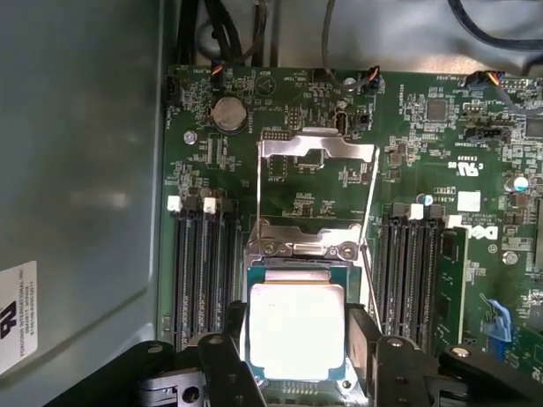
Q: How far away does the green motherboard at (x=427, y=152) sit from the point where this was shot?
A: 20.6 cm
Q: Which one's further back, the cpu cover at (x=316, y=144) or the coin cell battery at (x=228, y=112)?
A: The coin cell battery
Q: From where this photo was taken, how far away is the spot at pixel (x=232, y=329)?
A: 12.8 cm
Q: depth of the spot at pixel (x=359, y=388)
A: 21.0 cm
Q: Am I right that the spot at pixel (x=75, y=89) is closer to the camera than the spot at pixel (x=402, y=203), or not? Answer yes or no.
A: Yes
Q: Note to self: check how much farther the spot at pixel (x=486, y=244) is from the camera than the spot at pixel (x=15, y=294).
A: 10.6 cm
